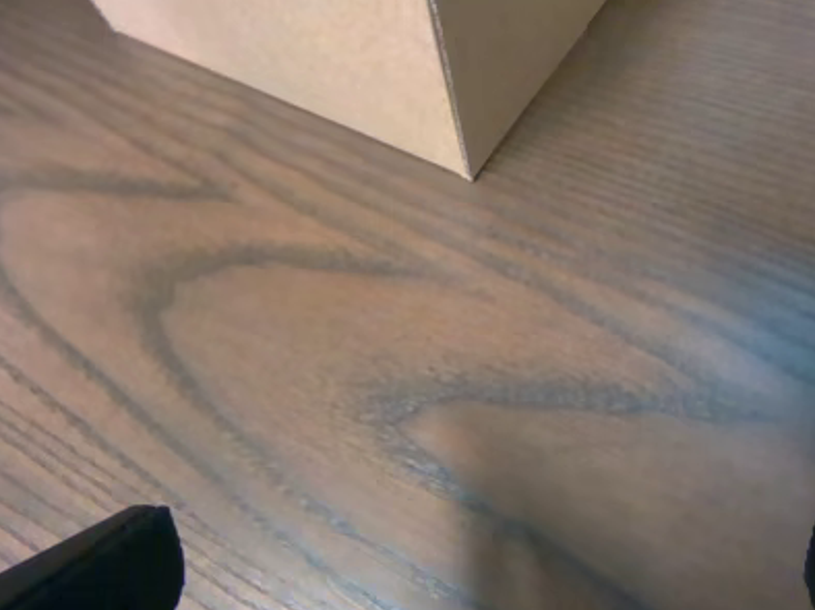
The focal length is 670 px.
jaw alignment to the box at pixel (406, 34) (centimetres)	2.4 left and 6.3 up
